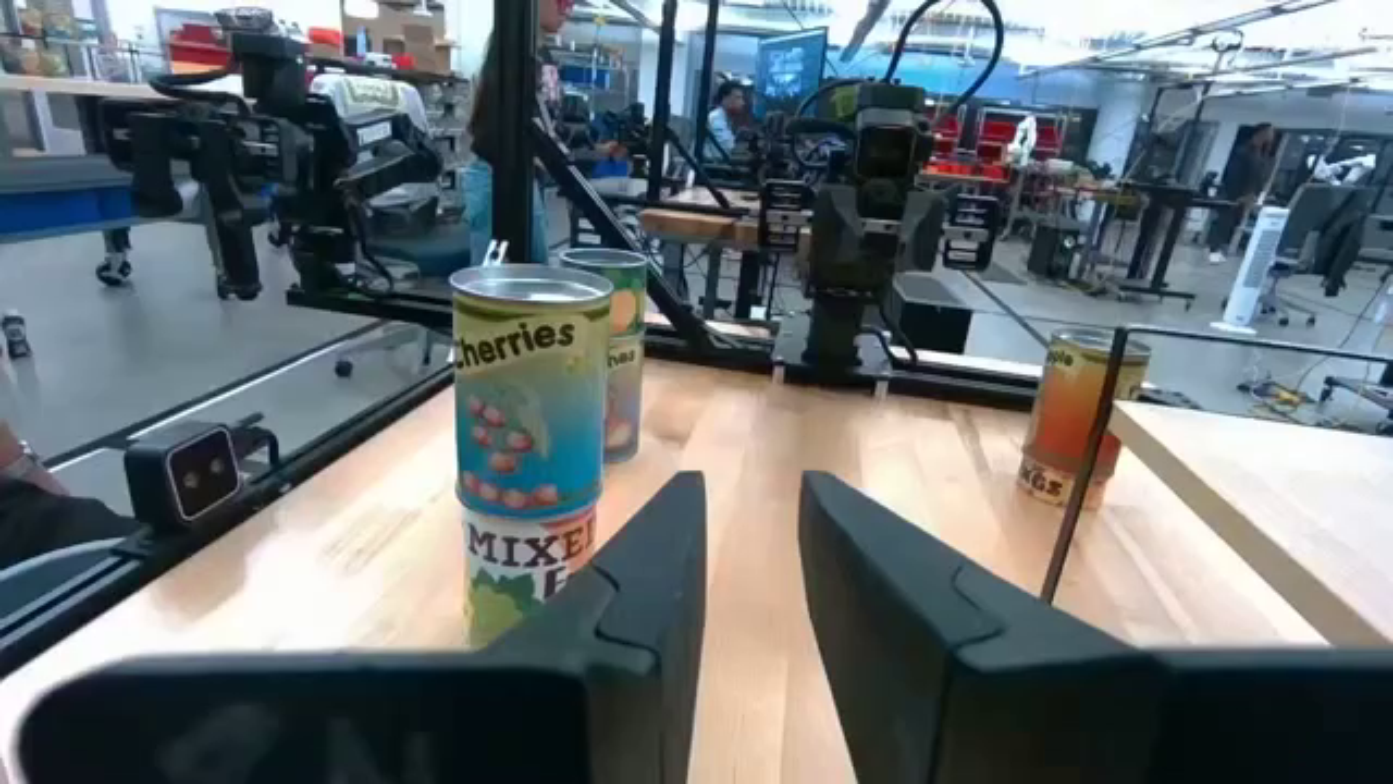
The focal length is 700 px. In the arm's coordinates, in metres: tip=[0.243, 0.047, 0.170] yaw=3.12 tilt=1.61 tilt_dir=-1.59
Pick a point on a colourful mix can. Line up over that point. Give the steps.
Colourful mix can: pixel (625, 327)
Going straight down, the gripper lands: below the picture
Gap right in the picture ≈ -0.057 m
Gap up in the picture ≈ 0.399 m
Picture right, in the arm's axes = (cos(yaw), sin(yaw)) = (cos(3.12), sin(3.12)) = (-1.000, 0.022)
Picture up, in the arm's axes = (-sin(yaw), cos(yaw)) = (-0.022, -1.000)
Move = gap right · picture right + gap up · picture up = -0.057 · (-1.000, 0.022) + 0.399 · (-0.022, -1.000) = (0.048, -0.400) m
Goal = tip + move = (0.243, 0.047) + (0.048, -0.400) = (0.291, -0.353) m
Length of the move = √(0.048² + (-0.400)²) = 0.403 m
Already lined up (within 0.02 m)? 0.403 ≥ 0.02, so no
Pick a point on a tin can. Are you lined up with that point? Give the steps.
Tin can: pixel (529, 305)
Going straight down, the gripper lands: below the picture
Gap right in the picture ≈ -0.075 m
Gap up in the picture ≈ 0.169 m
Picture right, in the arm's axes = (cos(yaw), sin(yaw)) = (cos(3.12), sin(3.12)) = (-1.000, 0.022)
Picture up, in the arm's axes = (-sin(yaw), cos(yaw)) = (-0.022, -1.000)
Move = gap right · picture right + gap up · picture up = -0.075 · (-1.000, 0.022) + 0.169 · (-0.022, -1.000) = (0.071, -0.171) m
Goal = tip + move = (0.243, 0.047) + (0.071, -0.171) = (0.314, -0.124) m
Length of the move = √(0.071² + (-0.171)²) = 0.185 m
Lined up (within 0.02 m)? 0.185 ≥ 0.02, so no
